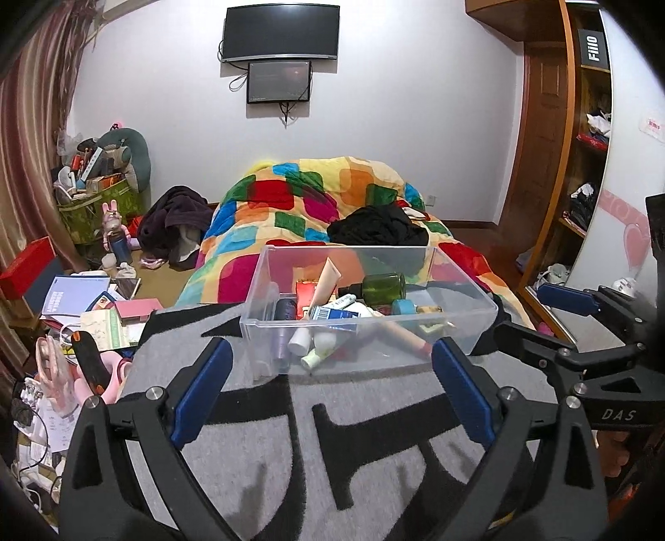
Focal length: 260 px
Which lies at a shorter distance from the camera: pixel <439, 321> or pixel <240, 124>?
Pixel <439, 321>
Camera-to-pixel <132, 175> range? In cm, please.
120.2cm
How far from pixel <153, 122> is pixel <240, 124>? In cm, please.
65.0cm
